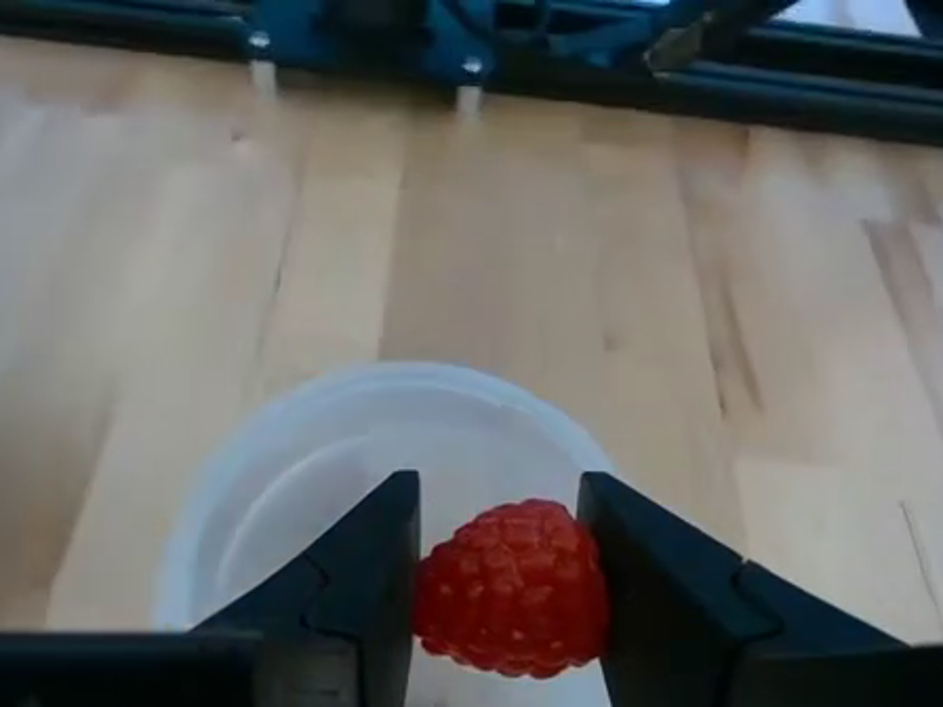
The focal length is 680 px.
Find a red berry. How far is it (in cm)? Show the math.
Position in the image: (510, 588)
Edges: (511, 506), (511, 674)
Size in pixels = 674 - 506 = 168 px
Real size: about 2.4 cm
Depth = focal length * real size / size in pixels = 680 * 2.4 / 168 = 9.7 cm
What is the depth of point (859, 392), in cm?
29.0
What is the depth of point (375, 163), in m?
0.33
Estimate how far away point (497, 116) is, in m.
0.36
